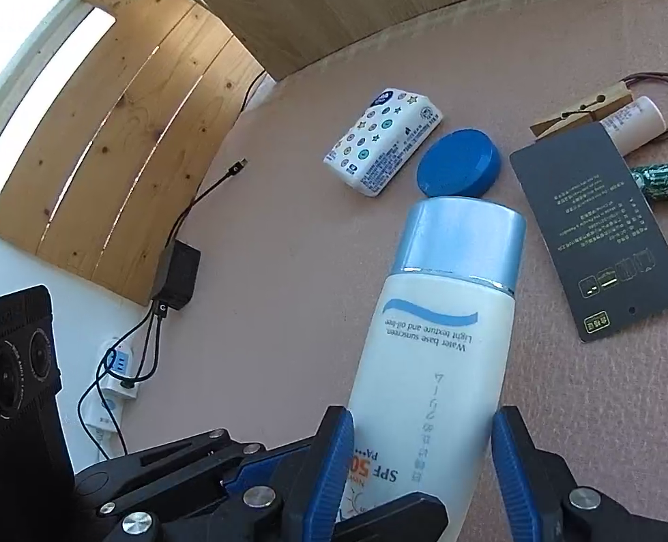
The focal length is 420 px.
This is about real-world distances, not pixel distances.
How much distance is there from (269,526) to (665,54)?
281 mm

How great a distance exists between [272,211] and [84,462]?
1.445ft

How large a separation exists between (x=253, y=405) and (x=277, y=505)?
0.221 meters

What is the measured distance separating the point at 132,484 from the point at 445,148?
232mm

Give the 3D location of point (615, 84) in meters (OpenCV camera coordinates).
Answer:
(0.136, -0.101, 0.165)

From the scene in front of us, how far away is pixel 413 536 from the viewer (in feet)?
0.313

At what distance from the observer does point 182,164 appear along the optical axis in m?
0.582

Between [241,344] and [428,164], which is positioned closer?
[428,164]

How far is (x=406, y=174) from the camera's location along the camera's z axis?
0.269 meters

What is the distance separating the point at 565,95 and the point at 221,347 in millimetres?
321

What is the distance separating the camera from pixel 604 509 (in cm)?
5.9

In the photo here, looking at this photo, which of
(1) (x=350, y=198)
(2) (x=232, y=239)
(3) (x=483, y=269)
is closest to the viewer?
(3) (x=483, y=269)

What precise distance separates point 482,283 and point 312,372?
0.158m

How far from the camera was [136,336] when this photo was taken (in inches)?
21.14

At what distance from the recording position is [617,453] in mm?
117

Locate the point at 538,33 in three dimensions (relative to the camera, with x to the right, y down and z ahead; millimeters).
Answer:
(136, -178, 243)

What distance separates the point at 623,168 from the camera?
14.4 cm

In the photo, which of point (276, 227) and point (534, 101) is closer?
point (534, 101)

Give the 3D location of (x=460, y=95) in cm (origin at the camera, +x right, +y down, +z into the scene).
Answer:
(8.3, -12.5, 26.9)

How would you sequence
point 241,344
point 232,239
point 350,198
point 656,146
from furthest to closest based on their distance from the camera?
point 232,239, point 241,344, point 350,198, point 656,146

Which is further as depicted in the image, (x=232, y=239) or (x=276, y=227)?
(x=232, y=239)

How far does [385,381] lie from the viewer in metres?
0.120

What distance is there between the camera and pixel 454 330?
0.116 metres
